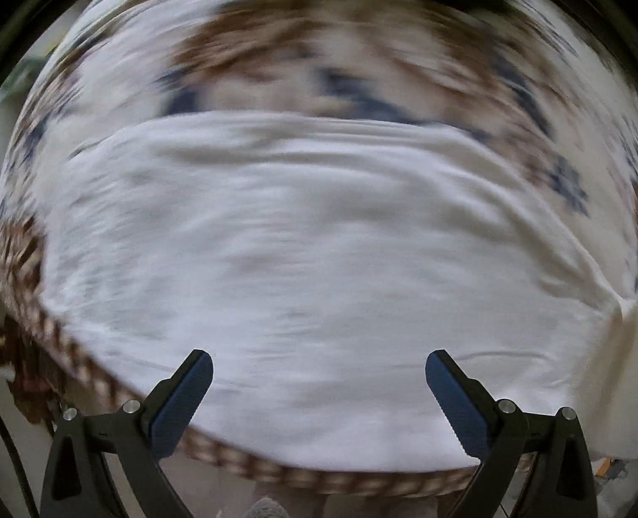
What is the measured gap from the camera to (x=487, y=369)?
0.153 meters

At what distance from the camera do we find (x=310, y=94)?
19.7cm

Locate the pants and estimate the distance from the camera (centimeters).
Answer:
(309, 264), 16.7 centimeters

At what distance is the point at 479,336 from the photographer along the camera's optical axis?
15.8cm

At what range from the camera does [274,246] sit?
0.561 feet

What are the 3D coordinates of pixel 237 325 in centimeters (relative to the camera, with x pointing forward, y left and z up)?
(16.5, 5.6, -4.5)

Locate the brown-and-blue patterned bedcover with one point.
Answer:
(359, 54)

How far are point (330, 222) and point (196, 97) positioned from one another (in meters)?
0.203

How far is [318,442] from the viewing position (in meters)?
0.153

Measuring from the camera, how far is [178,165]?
0.190m

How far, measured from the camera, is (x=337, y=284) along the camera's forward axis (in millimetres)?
166

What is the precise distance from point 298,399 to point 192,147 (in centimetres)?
22.5

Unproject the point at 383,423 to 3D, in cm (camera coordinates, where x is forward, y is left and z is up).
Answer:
(15.2, -4.7, -11.8)

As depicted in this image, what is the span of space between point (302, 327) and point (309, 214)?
7.6cm

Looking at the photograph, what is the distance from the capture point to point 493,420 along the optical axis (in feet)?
0.169

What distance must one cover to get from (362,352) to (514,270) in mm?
144
